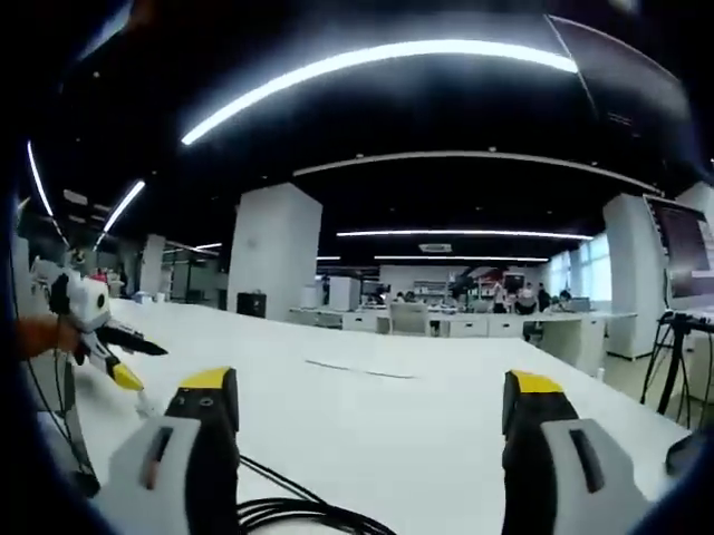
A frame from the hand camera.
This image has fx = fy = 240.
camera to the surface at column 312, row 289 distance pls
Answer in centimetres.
I'd say 303.9 centimetres.
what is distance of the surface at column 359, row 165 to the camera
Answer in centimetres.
Somewhere near 315.2 centimetres.
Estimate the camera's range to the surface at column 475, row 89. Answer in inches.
Roughly 61.7 inches.
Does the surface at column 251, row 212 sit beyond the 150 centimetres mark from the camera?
yes
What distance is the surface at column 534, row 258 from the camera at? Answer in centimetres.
Roughly 491.2 centimetres.
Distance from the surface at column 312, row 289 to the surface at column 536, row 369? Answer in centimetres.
The distance is about 282.4 centimetres.
